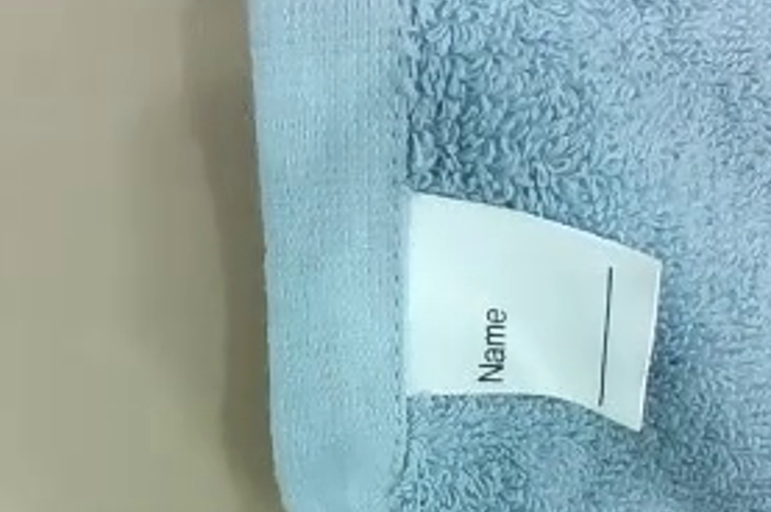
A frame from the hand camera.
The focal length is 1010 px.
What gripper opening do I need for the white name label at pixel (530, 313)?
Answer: about 2.5 cm
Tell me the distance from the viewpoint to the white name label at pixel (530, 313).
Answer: about 13.7 cm
